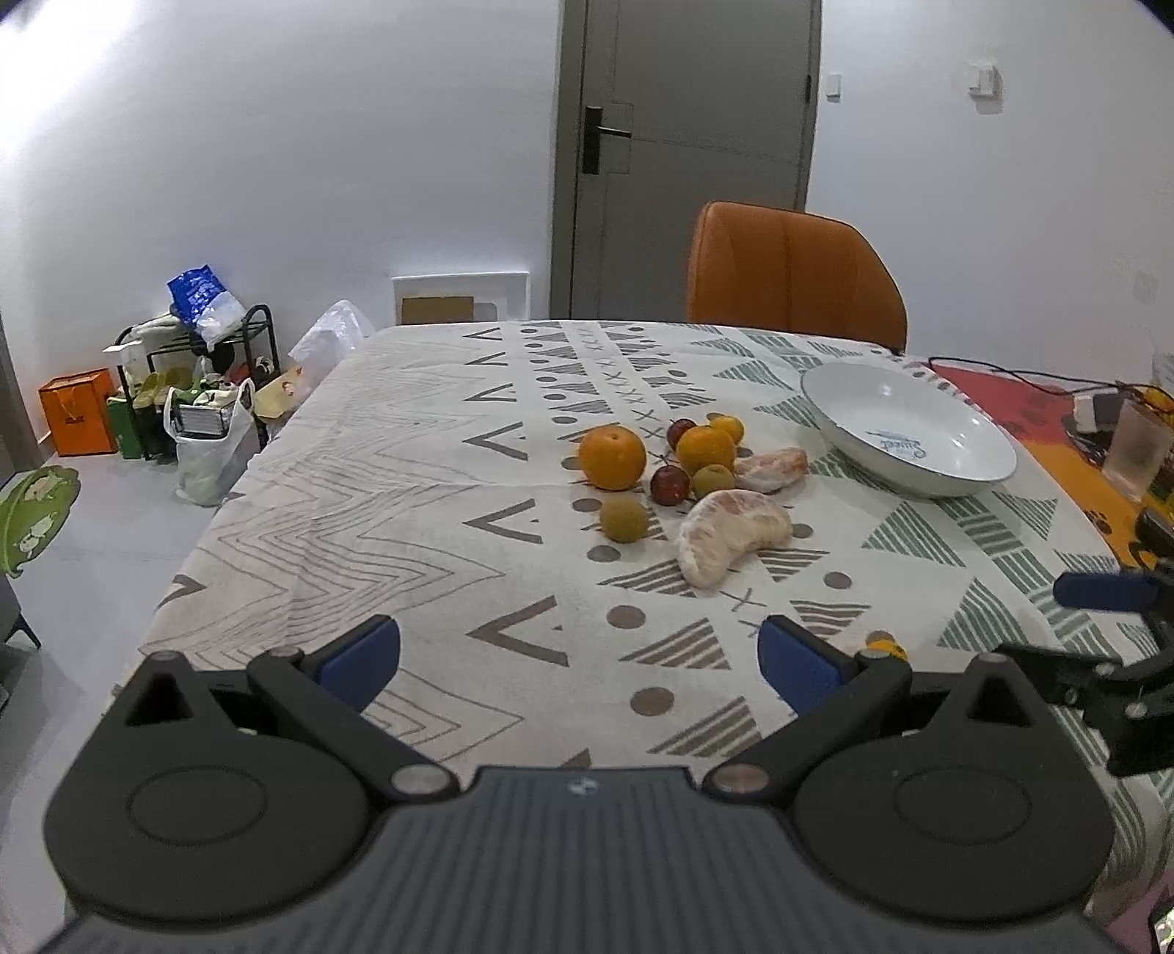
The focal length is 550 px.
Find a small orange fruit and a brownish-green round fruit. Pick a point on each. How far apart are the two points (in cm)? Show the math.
Small orange fruit: at (613, 459), depth: about 32.9 cm
Brownish-green round fruit: at (621, 514), depth: about 29.8 cm
Difference in the image plane: about 3.2 cm
Depth difference = 32.9 - 29.8 = 3.1 cm
Straight-line distance = sqrt(difference in the image plane^2 + depth difference^2) = sqrt(3.2^2 + 3.1^2) = 4.5 cm
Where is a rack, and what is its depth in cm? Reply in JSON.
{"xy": [258, 319], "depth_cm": 160.8}
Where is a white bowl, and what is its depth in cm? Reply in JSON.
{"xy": [907, 432], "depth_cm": 43.9}
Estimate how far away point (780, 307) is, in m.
0.91
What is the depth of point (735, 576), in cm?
28.3
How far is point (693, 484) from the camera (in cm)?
33.3
